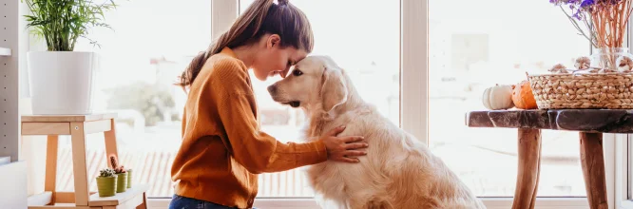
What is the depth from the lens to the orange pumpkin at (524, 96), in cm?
213.7
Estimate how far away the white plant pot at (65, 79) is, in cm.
225.4
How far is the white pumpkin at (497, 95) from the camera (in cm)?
224.4
